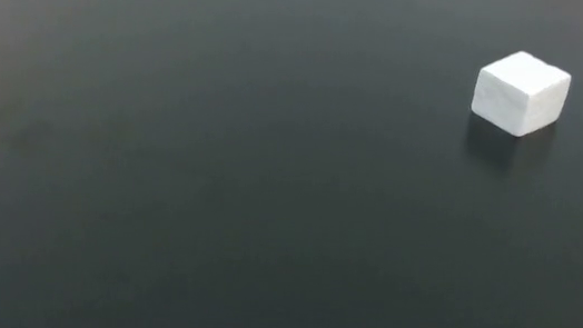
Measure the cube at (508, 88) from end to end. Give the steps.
Physical span ~ 4.7 cm
Opposite edges: (479, 74), (560, 113)
Apparent span = sqrt((560 - 479)**2 + (113 - 74)**2) = 90 px
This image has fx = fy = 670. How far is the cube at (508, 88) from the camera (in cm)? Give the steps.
Distance = focal length * physical span / apparent span = 670 * 4.7 / 90 = 35.0 cm
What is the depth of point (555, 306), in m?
0.26
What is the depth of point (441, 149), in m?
0.34
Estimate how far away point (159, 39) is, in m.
0.43
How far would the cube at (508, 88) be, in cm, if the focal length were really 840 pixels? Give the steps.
Distance = focal length * physical span / apparent span = 840 * 4.7 / 90 = 43.9 cm
